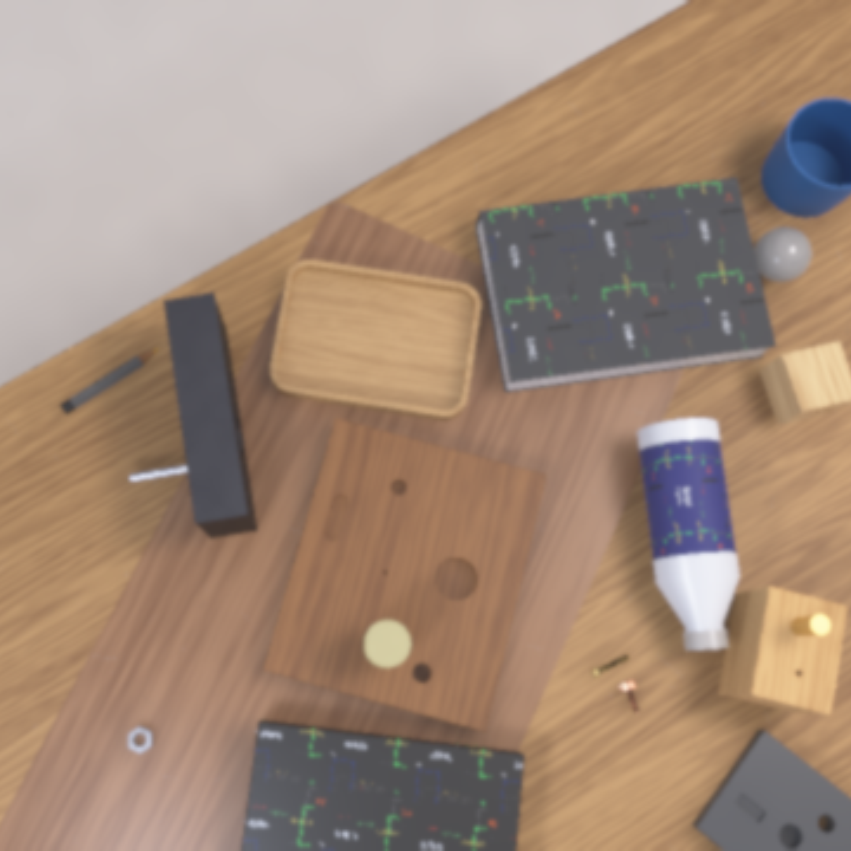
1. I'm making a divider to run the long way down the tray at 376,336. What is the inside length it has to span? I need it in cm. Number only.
14.5
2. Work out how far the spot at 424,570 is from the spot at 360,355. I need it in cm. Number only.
17.6
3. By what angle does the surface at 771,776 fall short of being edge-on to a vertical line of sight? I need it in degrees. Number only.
90
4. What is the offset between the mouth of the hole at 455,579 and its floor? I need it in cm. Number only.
1.0
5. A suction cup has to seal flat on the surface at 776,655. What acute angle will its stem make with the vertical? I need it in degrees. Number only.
0
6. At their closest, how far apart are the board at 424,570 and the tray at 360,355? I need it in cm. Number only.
1.5
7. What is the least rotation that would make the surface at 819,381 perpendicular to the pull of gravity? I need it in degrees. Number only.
0
